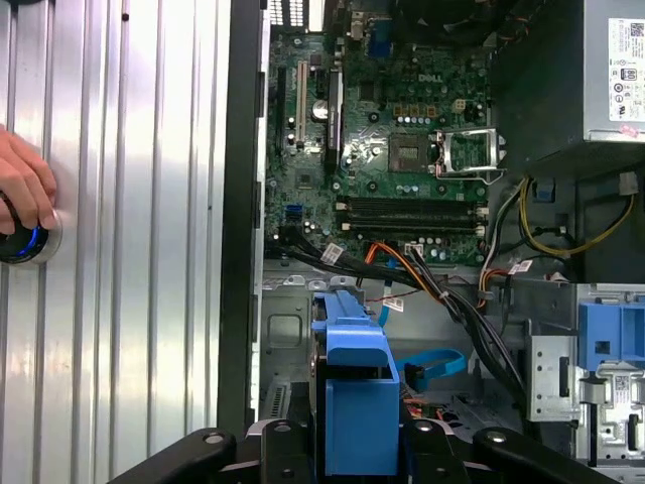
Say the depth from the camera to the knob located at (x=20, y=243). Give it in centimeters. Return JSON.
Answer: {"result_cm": 39.3}
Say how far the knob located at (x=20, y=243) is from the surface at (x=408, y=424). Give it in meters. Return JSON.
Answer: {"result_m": 0.429}
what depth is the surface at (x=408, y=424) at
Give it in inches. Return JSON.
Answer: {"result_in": 4.6}
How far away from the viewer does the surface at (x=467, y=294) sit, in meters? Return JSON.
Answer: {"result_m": 0.434}
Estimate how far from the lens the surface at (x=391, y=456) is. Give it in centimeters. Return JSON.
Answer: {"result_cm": 11.3}
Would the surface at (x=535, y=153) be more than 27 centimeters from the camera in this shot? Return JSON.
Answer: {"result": true}
